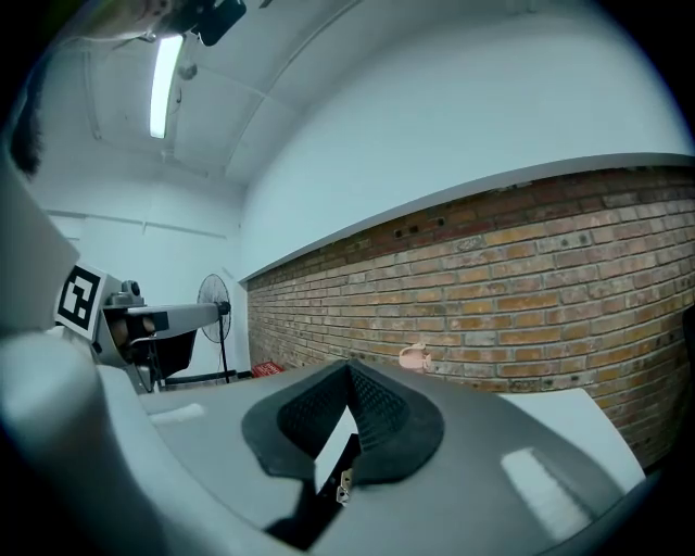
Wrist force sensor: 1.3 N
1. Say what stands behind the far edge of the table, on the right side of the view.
A brick wall stands behind the table.
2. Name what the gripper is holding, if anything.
Nothing that can be seen
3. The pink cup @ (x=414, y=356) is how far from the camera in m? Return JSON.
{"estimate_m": 0.451}
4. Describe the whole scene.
A dark gripper reaches over a grey tabletop with a small pink object near its far edge. Behind it is a brick wall with a plain pale wall above, and a standing fan and some robotic equipment are on the left. A bright strip light hangs from the ceiling.
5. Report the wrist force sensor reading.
The wrist force sensor reads 1.3 N.
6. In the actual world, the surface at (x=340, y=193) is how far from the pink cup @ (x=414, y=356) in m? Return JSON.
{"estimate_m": 0.839}
